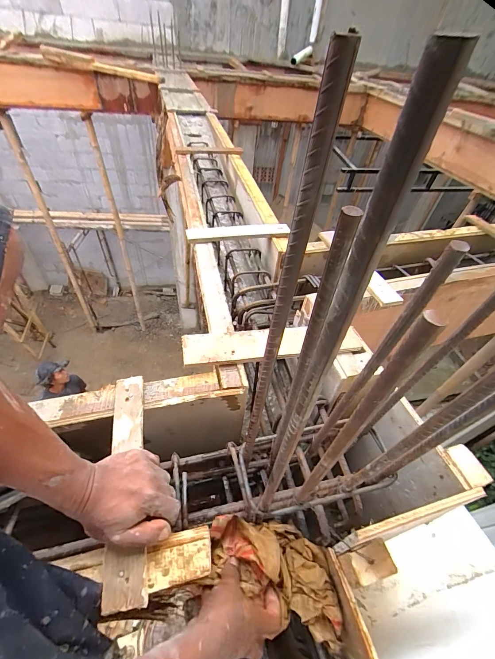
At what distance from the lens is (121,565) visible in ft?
1.070

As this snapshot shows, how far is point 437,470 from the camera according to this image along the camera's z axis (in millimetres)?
466

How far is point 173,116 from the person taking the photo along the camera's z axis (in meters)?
1.584

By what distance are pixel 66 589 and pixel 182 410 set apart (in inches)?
9.75

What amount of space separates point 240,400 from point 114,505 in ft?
0.815

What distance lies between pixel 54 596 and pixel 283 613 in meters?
0.303

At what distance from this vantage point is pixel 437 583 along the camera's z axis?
677mm

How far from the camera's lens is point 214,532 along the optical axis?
44.7 centimetres

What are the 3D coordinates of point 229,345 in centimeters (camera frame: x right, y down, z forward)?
(-3.3, 3.0, 54.7)

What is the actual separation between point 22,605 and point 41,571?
0.088 ft

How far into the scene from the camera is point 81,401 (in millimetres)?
464

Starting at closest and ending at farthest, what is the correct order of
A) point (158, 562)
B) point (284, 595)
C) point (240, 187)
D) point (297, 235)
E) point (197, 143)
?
1. point (297, 235)
2. point (158, 562)
3. point (284, 595)
4. point (240, 187)
5. point (197, 143)

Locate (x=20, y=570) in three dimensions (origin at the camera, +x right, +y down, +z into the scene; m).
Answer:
(-0.233, 0.248, 0.302)

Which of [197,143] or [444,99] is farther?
[197,143]

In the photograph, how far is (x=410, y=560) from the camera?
70.4 centimetres

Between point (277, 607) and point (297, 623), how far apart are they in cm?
17.0

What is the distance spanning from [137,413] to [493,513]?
940 millimetres

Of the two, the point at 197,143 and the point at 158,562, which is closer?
the point at 158,562

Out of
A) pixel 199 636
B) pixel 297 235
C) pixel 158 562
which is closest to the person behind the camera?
pixel 297 235

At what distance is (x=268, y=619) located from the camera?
37.6cm

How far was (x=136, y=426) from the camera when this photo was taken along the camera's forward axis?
43.6cm

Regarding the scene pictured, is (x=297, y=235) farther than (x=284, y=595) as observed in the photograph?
No

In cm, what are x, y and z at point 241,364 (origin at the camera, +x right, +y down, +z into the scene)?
(-1.2, 6.4, 53.6)
